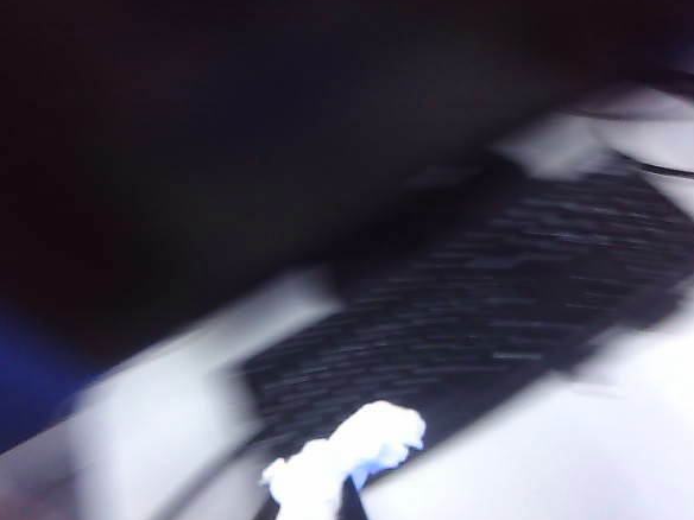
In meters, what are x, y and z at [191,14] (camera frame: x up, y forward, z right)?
(0.114, 0.255, -0.072)

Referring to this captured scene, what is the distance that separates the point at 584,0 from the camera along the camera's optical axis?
1.102ft

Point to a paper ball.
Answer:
(336, 462)

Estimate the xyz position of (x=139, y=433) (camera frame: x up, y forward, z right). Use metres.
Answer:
(-0.166, 0.524, -0.197)

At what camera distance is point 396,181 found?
1.238ft

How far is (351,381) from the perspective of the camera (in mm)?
452

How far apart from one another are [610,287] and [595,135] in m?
0.203

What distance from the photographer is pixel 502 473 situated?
399mm

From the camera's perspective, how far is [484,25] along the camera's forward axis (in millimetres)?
320

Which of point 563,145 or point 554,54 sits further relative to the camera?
point 563,145

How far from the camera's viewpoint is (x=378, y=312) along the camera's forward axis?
0.476 m

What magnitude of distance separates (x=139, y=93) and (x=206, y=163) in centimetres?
5.3

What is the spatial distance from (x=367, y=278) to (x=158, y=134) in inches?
10.16

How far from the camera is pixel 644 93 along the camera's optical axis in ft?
1.879

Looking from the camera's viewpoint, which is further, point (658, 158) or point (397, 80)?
point (658, 158)

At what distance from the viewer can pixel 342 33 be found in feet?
0.949

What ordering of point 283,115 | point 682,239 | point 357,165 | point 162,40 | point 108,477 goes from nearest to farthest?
point 162,40 → point 283,115 → point 357,165 → point 682,239 → point 108,477

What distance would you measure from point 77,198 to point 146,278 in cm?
7.3
